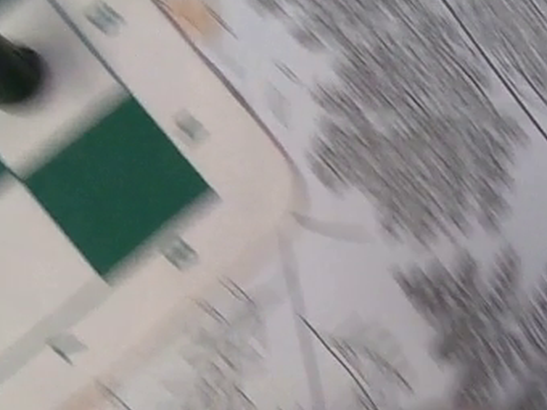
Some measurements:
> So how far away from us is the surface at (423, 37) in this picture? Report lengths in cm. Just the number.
19.2
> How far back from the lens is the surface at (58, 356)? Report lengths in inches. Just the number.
7.0
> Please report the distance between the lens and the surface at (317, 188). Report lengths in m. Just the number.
0.186
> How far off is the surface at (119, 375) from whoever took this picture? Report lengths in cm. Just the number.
17.8
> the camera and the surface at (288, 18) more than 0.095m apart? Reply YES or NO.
YES.
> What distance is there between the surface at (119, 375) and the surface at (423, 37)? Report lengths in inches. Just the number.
4.8
